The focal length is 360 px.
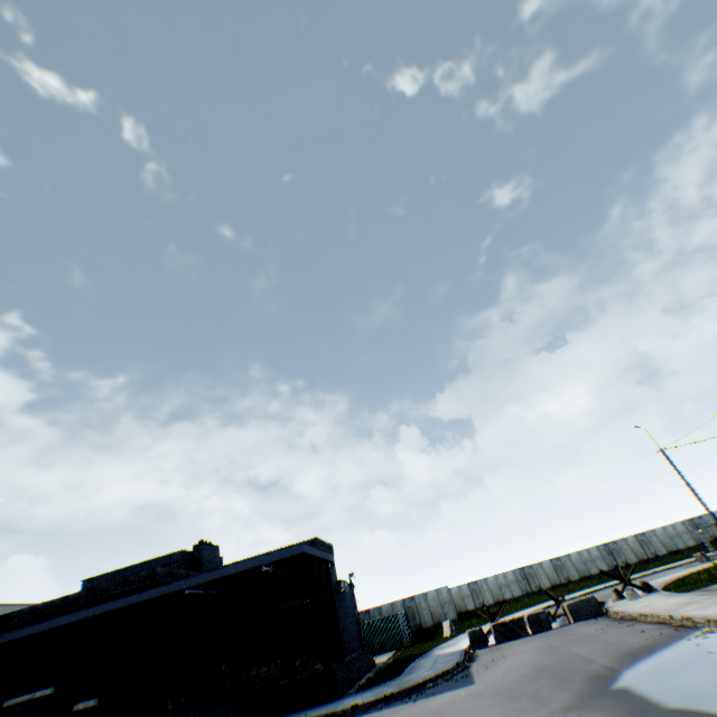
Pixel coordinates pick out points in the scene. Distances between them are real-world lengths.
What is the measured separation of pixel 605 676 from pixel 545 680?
1.81 m

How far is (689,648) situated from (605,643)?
148 inches

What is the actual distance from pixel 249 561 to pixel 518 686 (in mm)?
12165

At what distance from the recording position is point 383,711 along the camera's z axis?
1180 cm

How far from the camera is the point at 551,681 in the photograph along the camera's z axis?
388 inches

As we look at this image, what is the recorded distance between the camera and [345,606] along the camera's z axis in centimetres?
2402

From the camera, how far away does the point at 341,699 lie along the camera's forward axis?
1470 centimetres

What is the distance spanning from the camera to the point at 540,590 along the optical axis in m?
44.7

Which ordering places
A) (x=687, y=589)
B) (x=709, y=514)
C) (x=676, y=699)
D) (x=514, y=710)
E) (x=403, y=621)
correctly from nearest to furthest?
1. (x=676, y=699)
2. (x=514, y=710)
3. (x=687, y=589)
4. (x=709, y=514)
5. (x=403, y=621)

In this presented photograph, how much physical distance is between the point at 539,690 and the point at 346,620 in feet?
56.2

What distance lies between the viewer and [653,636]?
11.4 meters

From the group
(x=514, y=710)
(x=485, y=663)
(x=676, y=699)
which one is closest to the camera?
(x=676, y=699)

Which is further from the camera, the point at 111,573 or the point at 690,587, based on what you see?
the point at 111,573

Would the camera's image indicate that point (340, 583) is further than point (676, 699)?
Yes

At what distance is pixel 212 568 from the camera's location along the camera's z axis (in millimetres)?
22641

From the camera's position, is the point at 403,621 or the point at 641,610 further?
the point at 403,621

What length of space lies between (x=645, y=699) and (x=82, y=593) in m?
24.9

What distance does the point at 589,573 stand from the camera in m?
44.6

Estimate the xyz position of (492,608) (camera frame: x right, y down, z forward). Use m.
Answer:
(15.45, 28.90, 41.38)

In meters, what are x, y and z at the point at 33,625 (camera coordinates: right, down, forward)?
(-16.23, 13.32, 17.88)

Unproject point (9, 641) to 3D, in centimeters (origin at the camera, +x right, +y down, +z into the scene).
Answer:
(-1742, 1412, 1789)

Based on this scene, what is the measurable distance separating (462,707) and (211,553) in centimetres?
2018

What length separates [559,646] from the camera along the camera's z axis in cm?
1387
